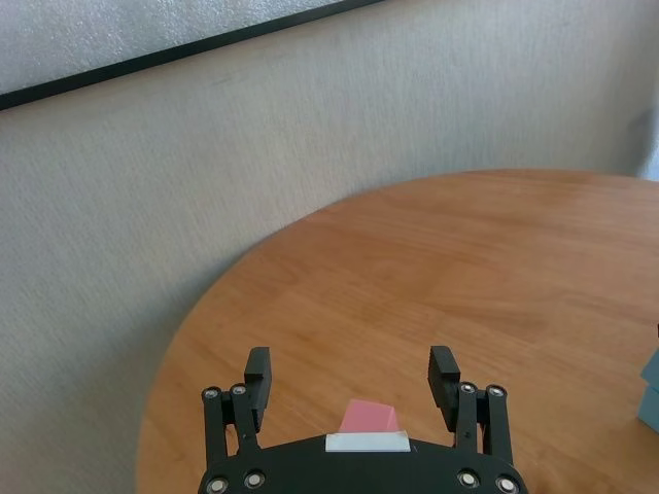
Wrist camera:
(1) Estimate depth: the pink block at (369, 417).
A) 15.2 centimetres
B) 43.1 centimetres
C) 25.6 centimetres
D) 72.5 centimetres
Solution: C
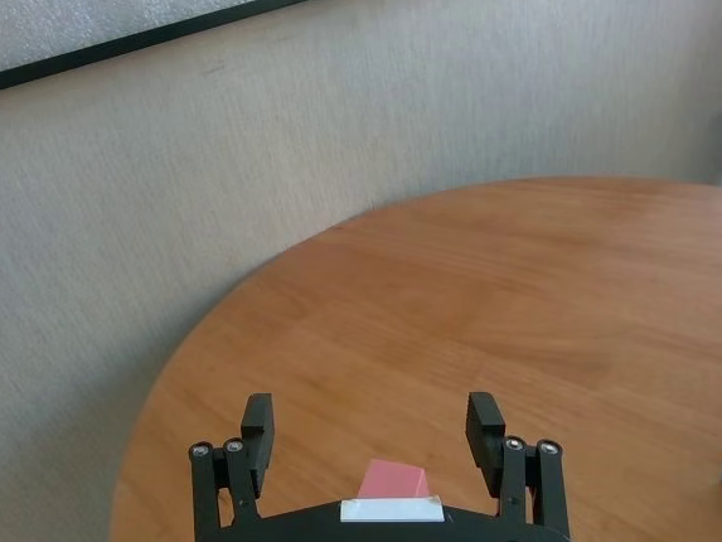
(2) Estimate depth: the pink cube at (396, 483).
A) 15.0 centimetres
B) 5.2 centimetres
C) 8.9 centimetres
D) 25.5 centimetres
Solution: D
